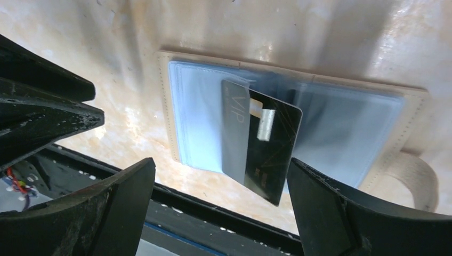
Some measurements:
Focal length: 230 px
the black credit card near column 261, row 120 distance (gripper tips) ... 0.04m.
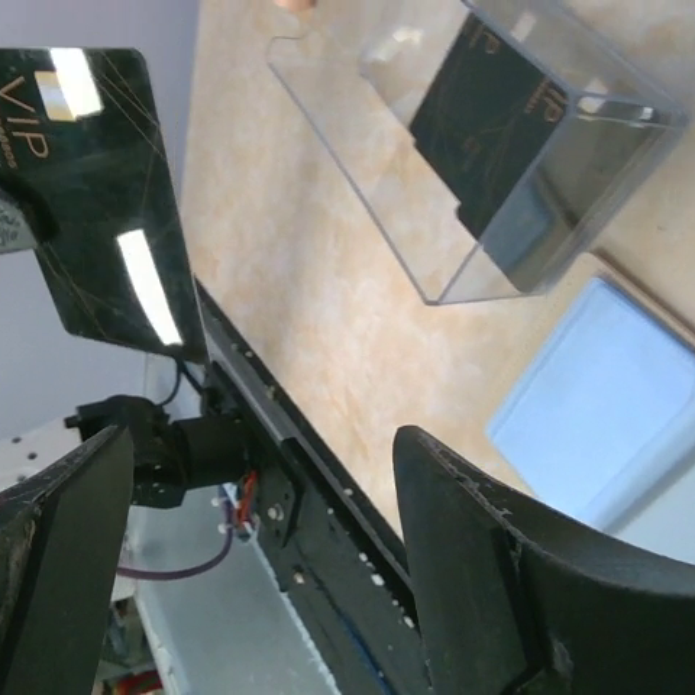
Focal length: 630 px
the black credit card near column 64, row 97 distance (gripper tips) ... 0.09m.
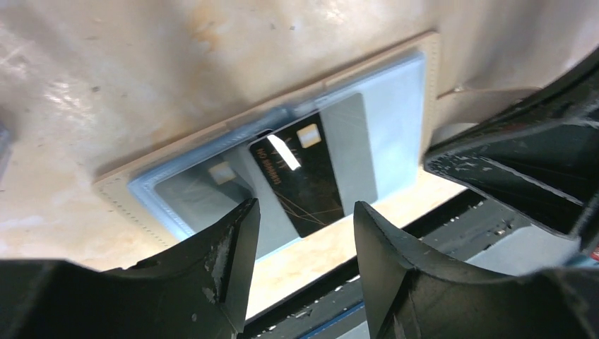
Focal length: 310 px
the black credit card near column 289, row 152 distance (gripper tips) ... 0.03m.
